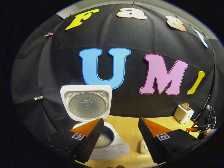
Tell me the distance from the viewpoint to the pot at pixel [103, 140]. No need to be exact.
About 33 cm.
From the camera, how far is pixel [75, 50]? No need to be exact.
About 46 cm.
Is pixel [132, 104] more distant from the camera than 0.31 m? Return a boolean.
True
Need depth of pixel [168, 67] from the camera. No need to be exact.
About 39 cm.
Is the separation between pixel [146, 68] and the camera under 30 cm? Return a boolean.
False
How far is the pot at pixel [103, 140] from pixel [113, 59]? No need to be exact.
About 57 cm.
